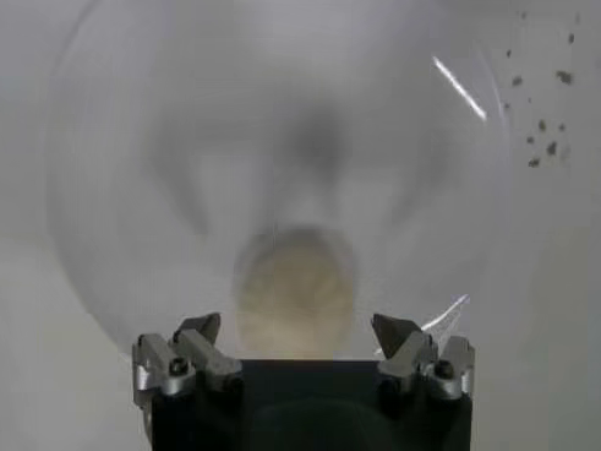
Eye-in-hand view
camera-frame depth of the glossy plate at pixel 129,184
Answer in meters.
Somewhere near 0.272 m.
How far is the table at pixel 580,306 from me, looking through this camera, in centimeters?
About 35.4 cm from the camera.
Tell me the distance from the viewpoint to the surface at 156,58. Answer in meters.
Estimated at 0.263 m.
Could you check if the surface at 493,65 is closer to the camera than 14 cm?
no
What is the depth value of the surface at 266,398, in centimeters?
Close to 14.4 cm.
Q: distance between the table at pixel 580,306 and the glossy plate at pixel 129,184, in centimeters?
Roughly 37.6 cm in a straight line.
